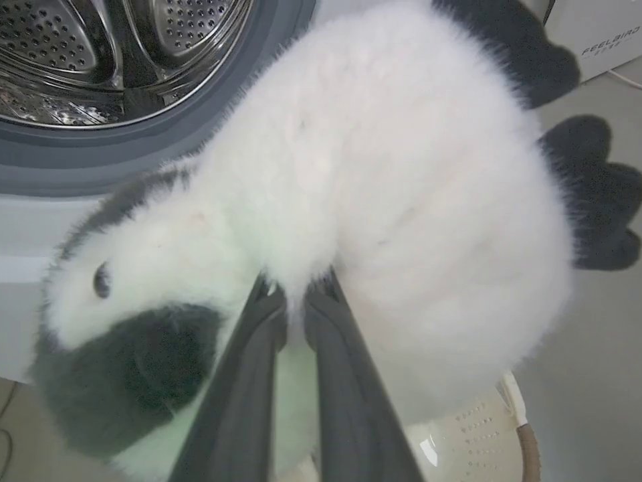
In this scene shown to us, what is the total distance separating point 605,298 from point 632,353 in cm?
7.6

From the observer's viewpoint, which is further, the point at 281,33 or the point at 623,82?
the point at 623,82

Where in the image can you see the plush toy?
(386, 200)

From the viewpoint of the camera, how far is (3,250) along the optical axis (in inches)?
10.02

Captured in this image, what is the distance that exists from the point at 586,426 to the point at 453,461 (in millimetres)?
164

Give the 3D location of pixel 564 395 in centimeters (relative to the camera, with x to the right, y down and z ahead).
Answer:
(29.7, 18.9, 40.7)

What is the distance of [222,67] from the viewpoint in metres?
0.287

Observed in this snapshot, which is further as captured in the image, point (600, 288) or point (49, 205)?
point (600, 288)

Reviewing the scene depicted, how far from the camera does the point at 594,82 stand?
0.694m

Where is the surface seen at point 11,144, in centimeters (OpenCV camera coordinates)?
(-24.7, -7.7, 23.7)

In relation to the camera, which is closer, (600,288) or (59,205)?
(59,205)

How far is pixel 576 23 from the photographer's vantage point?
534 mm

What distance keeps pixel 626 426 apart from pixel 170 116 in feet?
1.973

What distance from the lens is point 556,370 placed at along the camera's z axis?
16.67 inches

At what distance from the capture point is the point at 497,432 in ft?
0.989

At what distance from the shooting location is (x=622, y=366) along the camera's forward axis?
16.24 inches

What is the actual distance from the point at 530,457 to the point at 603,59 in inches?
30.47

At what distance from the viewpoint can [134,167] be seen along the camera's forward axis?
0.841 feet
